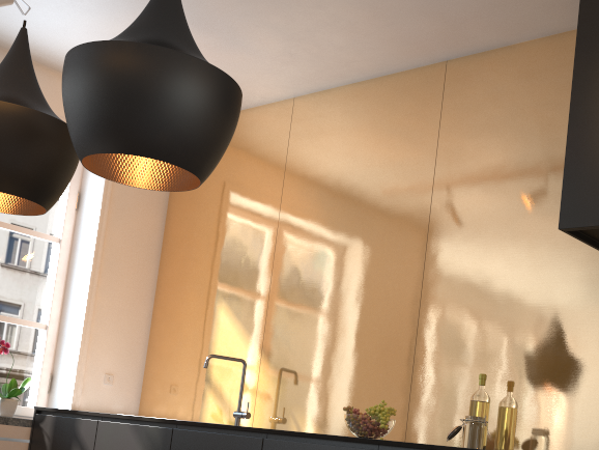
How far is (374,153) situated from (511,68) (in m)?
0.85

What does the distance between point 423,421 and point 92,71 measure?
2.59 metres

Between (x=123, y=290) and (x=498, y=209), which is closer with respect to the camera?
(x=498, y=209)

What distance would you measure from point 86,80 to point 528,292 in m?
2.41

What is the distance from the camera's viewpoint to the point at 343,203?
16.0 ft

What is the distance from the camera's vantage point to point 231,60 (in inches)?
198

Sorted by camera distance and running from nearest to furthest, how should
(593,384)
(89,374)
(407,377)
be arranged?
(593,384), (407,377), (89,374)

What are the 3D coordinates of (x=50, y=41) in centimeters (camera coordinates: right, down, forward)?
(-130, -94, 515)

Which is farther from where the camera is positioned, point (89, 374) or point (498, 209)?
point (89, 374)

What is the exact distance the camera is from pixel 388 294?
450 centimetres

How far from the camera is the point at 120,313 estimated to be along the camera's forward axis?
569 cm

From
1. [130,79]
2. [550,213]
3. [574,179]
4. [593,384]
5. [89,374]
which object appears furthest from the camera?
[89,374]

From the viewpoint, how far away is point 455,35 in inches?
172

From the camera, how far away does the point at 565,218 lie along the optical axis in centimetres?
335

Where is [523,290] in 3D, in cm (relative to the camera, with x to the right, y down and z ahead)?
(98, 28, 394)

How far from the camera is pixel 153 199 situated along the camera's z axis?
19.5 feet

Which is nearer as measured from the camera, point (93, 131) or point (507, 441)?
point (93, 131)

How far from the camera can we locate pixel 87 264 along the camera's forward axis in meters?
5.61

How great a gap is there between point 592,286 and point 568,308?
14cm

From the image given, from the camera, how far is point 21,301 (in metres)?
51.9

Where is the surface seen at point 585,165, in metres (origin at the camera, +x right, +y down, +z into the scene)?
(1.05, -0.22, 3.35)

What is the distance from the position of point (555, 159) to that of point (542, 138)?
131 mm

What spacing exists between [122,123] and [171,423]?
2547mm
